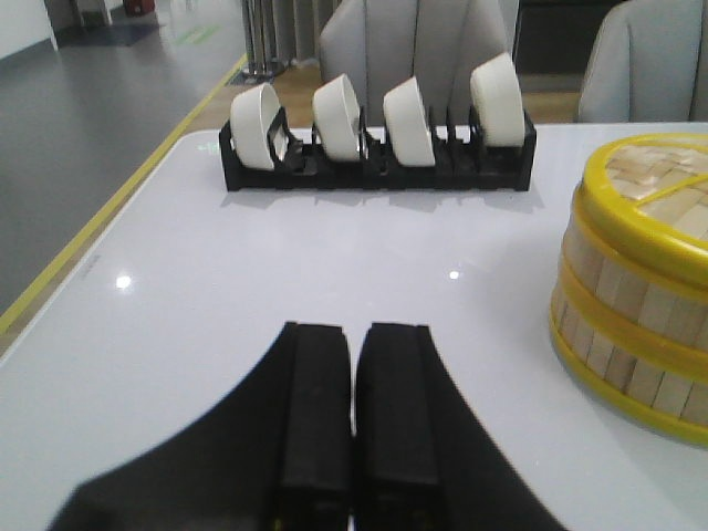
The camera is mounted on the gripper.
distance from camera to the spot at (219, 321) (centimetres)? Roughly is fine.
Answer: 51 centimetres.
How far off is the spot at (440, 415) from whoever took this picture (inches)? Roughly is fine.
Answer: 3 inches, roughly.
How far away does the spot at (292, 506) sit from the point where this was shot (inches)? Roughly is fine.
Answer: Somewhere near 3 inches.
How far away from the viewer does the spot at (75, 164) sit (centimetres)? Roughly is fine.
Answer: Looks like 273 centimetres.
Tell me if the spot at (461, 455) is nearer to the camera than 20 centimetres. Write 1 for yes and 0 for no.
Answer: 1
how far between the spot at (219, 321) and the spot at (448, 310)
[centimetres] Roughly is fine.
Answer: 22 centimetres or so.
